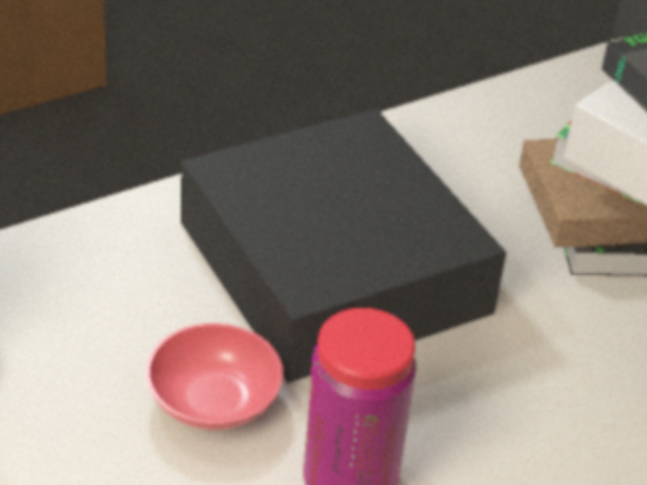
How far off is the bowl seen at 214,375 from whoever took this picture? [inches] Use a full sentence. The bowl seen at 214,375 is at a depth of 44.5 in.
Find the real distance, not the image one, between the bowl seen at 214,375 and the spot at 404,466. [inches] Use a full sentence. From the bowl seen at 214,375 to the spot at 404,466 it is 6.3 in.
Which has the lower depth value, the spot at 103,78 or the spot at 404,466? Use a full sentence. Checking the spot at 103,78 against the spot at 404,466, the one with less depth is the spot at 404,466.
